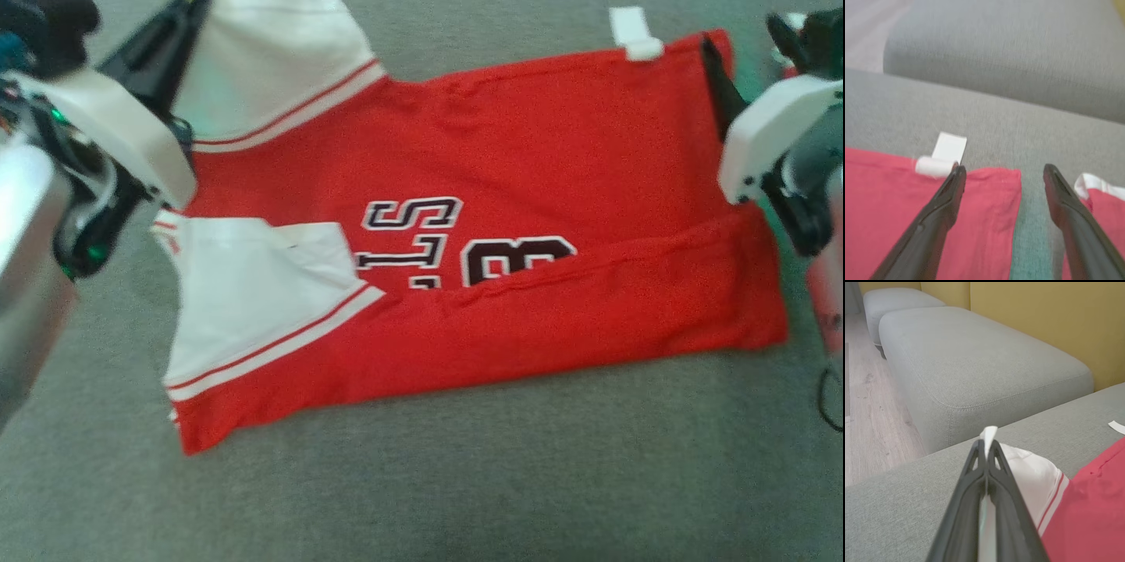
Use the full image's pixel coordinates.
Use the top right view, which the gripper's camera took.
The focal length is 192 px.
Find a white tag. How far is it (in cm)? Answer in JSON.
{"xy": [946, 151], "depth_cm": 17.1}
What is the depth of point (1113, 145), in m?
0.223
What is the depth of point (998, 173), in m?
0.144
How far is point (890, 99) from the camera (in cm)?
21.0
